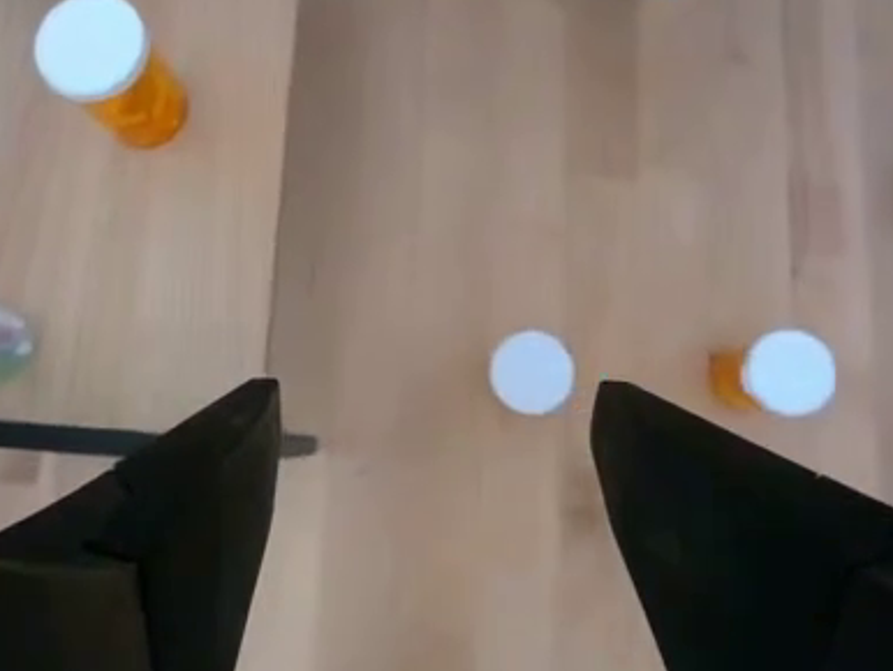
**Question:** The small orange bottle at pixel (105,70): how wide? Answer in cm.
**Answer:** approximately 3.9 centimeters

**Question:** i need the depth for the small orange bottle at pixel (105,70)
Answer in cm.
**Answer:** approximately 29.7 centimeters

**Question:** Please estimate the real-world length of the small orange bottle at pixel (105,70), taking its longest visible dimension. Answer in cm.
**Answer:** approximately 7.2 centimeters

